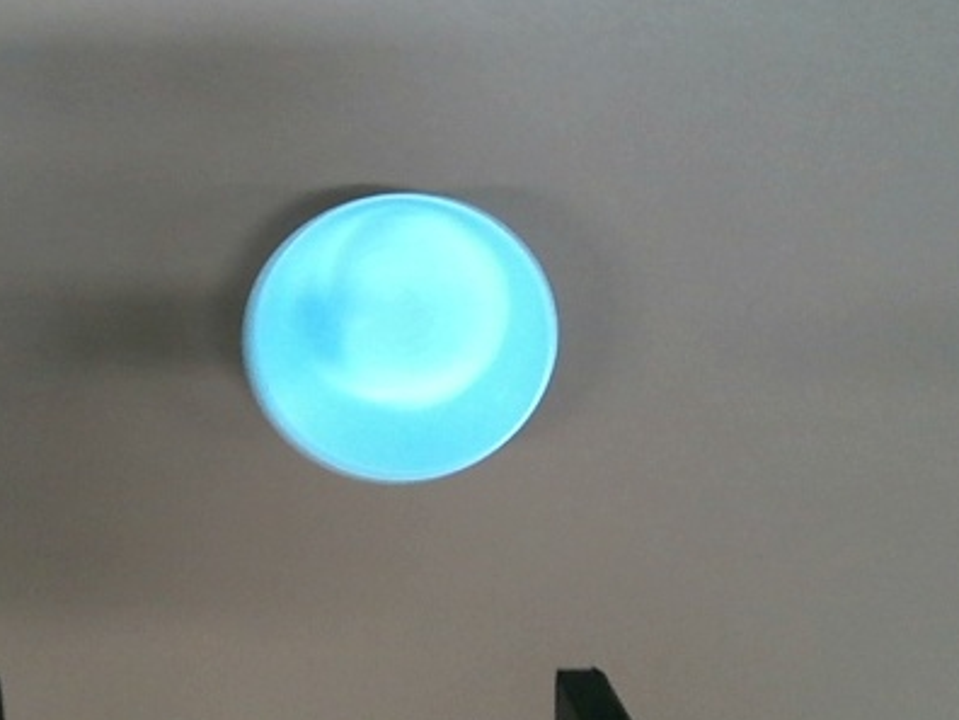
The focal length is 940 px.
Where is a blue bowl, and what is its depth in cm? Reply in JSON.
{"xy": [403, 313], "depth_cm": 40.7}
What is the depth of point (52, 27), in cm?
37.8
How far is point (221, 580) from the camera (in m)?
0.47
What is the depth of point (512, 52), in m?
0.38
